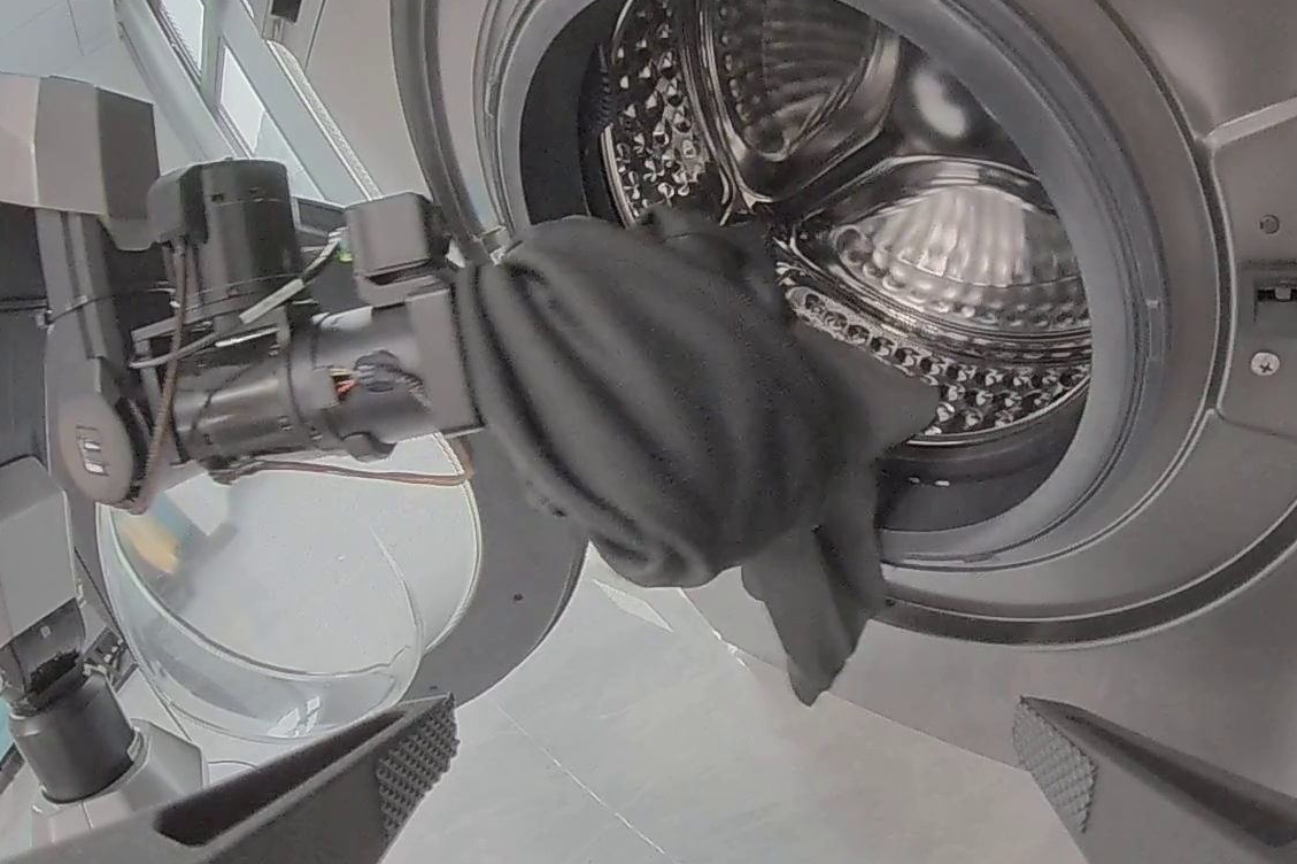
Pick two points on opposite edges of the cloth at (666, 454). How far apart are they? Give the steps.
True size ~ 8.9 cm
Edge pixels: (591, 538), (791, 317)
Apparent size = sqrt((791 - 591)**2 + (538 - 317)**2) = 298 px
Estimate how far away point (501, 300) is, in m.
0.17
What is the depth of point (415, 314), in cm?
18.1
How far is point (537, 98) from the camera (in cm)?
24.8
